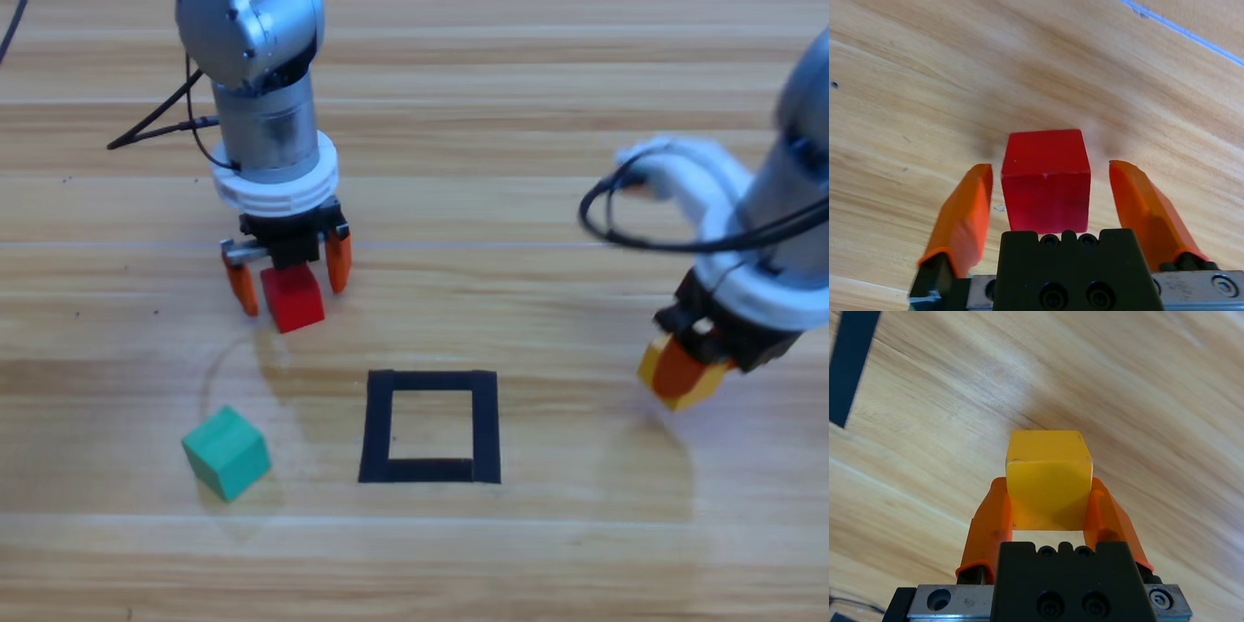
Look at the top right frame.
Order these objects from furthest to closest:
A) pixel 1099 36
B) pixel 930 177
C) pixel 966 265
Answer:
pixel 930 177, pixel 1099 36, pixel 966 265

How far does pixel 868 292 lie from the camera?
24.7 centimetres

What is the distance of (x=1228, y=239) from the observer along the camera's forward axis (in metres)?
0.19

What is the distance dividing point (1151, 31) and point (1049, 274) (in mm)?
112

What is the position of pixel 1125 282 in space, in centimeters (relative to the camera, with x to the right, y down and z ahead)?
(2.3, 3.2, 6.4)

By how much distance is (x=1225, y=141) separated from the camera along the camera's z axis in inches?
5.75

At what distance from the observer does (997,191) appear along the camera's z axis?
0.562 feet

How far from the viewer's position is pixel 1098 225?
188 millimetres

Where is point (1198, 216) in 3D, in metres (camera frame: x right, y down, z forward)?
(0.116, 0.042, 0.181)

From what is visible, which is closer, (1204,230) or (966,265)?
(966,265)

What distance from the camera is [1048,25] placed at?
0.377 feet

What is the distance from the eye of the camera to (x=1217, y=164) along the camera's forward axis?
15.6 centimetres

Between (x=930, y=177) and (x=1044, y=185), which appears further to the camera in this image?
(x=930, y=177)

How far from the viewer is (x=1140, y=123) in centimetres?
14.1

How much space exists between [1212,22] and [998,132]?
115mm

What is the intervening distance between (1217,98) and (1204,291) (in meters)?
0.10

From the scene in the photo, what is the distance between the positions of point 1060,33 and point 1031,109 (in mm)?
40

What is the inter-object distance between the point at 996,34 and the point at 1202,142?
0.13m

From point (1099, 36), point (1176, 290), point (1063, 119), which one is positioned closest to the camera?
point (1176, 290)

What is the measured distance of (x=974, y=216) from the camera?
0.340ft

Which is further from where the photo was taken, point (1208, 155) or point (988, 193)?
point (1208, 155)

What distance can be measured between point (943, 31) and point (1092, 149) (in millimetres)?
99

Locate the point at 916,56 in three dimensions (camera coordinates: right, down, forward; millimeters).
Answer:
(-58, -49, 123)
